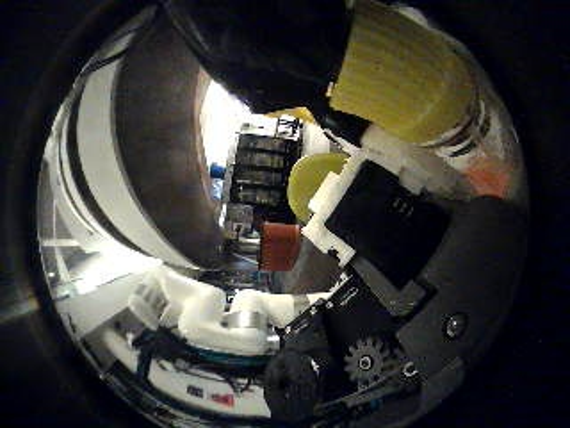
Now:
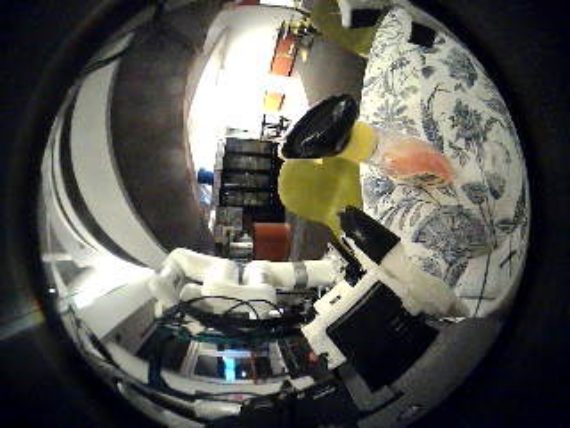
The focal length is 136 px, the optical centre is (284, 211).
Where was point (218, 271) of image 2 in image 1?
[199, 306]
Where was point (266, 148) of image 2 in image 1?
[281, 146]
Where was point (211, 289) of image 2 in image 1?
[188, 327]
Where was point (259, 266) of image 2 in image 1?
[250, 298]
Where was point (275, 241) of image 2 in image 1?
[283, 241]
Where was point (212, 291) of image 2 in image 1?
[190, 329]
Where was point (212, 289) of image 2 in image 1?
[190, 327]
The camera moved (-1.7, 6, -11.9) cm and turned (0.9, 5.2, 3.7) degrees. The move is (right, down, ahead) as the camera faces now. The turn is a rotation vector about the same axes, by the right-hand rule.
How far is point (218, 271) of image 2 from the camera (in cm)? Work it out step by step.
Match in image 1: (199, 306)
Lens distortion: too large to triangulate
Estimated depth ≈ 32.8 cm
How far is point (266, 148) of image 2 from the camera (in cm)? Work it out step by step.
Match in image 1: (281, 146)
Lens distortion: small
Corrected for the turn = (281, 146) rotated by (-0.9, -5.2, -3.7) degrees = (265, 149)
Shift in x = 265 − 266 = -1 px, too small to triangulate
Estimated depth ≈ 353.6 cm
